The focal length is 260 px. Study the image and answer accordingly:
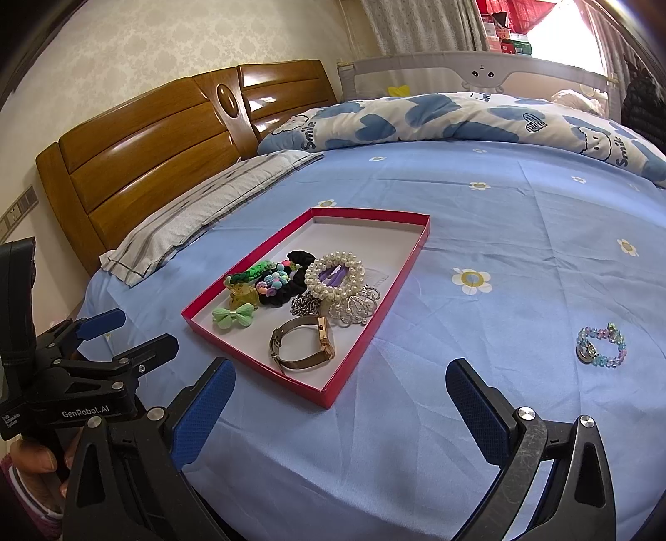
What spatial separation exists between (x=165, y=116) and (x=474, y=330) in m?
1.177

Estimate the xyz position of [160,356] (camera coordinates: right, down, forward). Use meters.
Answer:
(-0.116, 0.046, 0.135)

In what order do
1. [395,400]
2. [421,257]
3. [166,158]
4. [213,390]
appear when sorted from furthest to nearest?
[166,158], [421,257], [395,400], [213,390]

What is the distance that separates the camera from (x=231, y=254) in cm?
42.3

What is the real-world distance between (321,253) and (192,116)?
38.54 inches

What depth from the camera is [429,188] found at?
1.511 feet

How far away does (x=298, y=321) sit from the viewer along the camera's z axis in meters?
0.249

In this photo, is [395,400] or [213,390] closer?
[213,390]

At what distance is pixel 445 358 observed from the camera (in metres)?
0.191

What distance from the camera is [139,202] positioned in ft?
2.256

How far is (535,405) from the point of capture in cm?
13.3

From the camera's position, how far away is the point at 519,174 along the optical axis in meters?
0.451

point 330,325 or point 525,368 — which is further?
point 330,325

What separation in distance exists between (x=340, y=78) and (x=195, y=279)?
5.899 feet

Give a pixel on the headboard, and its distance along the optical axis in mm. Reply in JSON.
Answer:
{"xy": [167, 167], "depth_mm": 749}

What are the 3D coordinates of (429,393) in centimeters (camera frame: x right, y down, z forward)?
(6.7, 7.9, 17.0)

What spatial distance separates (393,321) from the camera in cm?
23.4

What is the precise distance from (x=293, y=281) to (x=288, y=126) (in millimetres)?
947
